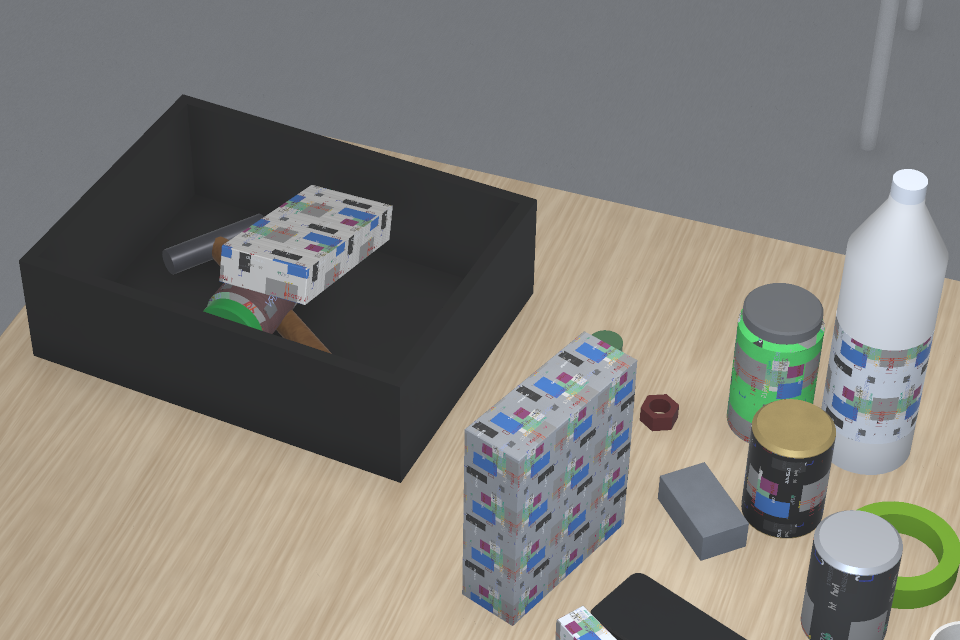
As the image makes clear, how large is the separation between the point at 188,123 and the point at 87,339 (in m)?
0.296

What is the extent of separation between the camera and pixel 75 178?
11.963ft

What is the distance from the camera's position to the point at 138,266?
2.293m

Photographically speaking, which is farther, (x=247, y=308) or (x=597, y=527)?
(x=247, y=308)

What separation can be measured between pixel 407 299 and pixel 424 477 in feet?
0.819

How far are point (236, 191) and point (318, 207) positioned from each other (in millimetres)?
182

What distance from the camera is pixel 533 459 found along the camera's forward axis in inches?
71.96

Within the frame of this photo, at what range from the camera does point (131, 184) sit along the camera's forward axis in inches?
88.48

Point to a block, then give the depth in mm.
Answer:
(703, 511), 2005 mm

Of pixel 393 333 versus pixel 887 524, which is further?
pixel 393 333

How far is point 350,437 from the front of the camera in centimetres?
206.1

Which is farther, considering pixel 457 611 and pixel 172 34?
pixel 172 34

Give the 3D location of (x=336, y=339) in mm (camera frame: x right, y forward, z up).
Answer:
(-141, 2213, -19)

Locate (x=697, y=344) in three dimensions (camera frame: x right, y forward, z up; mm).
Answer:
(215, 2220, -24)

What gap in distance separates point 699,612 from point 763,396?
229 millimetres

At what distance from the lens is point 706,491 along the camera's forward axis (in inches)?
79.67

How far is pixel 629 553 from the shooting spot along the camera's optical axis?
200.7 cm

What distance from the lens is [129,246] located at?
2282mm
